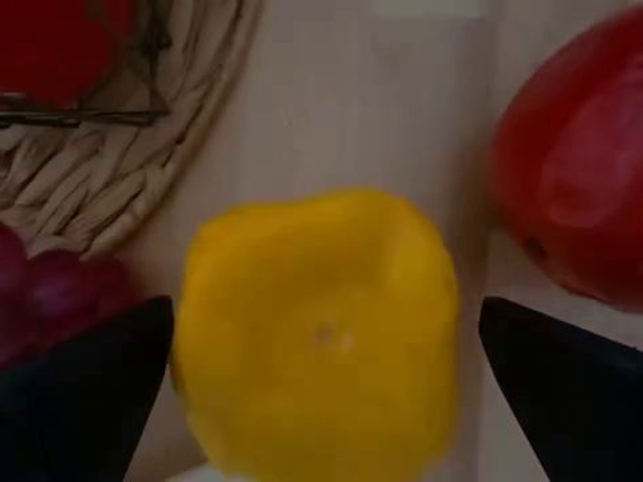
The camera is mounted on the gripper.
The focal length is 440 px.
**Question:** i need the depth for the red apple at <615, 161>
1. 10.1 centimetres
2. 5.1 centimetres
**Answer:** 1

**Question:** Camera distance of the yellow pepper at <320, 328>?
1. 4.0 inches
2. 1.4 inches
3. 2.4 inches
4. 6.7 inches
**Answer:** 1

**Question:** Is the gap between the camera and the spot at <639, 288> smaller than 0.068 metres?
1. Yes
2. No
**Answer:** 2

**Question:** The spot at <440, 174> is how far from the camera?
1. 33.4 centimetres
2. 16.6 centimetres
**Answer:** 2

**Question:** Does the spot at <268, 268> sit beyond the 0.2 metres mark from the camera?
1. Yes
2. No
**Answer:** 2

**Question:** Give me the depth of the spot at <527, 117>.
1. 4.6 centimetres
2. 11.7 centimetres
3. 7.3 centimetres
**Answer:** 2

